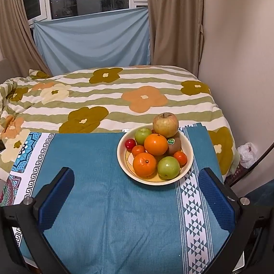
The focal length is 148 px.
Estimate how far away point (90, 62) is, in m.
1.510
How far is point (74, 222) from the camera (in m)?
0.273
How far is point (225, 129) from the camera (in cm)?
67.3
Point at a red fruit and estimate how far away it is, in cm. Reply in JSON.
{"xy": [130, 143], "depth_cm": 40.2}
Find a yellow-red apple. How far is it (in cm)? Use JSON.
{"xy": [165, 124], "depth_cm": 37.5}
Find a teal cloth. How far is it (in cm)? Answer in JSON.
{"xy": [91, 194], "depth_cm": 33.0}
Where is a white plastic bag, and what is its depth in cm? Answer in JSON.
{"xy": [247, 154], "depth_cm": 67.2}
